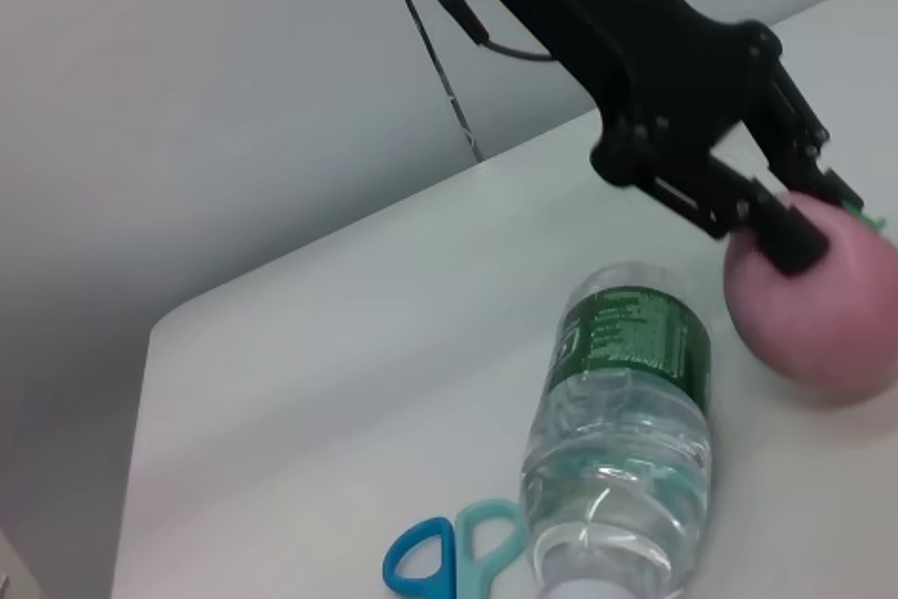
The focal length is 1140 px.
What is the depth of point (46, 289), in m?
0.760
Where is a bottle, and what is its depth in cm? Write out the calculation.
Location: (616, 474)
Endpoints: (529, 447), (709, 447)
Size in pixels = 709 - 529 = 180 px
Actual size ~ 5.8 cm
Depth = focal length * actual size / size in pixels = 1140 * 5.8 / 180 = 36.7 cm
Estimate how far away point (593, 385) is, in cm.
37.1
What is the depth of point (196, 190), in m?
0.777
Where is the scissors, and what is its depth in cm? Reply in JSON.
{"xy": [455, 592], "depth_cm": 39.1}
